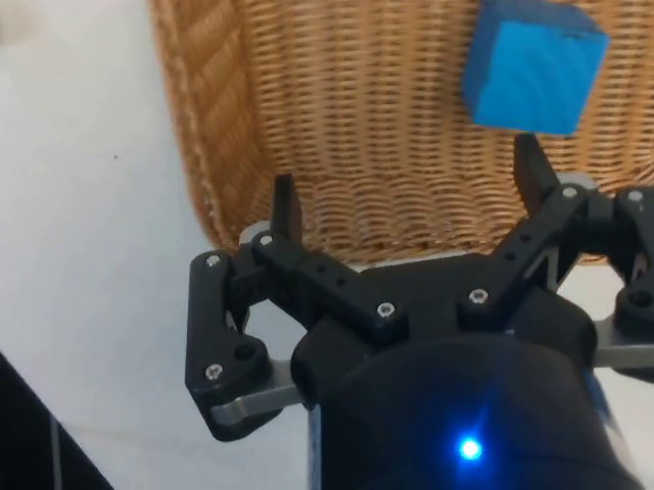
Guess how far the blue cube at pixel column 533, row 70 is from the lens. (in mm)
The blue cube at pixel column 533, row 70 has a depth from the camera of 282mm.
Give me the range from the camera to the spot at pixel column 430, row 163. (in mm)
The spot at pixel column 430, row 163 is at a depth of 377mm.
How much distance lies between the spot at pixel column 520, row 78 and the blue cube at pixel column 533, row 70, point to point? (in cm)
The Euclidean distance from the spot at pixel column 520, row 78 to the blue cube at pixel column 533, row 70 measures 0.6cm.
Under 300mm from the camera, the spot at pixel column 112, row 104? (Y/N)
N
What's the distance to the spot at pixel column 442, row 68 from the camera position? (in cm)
The distance between the lens and the spot at pixel column 442, row 68 is 34.1cm.
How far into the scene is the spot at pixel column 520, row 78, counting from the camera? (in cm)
Along the camera's viewing axis, the spot at pixel column 520, row 78 is 28.5cm out.
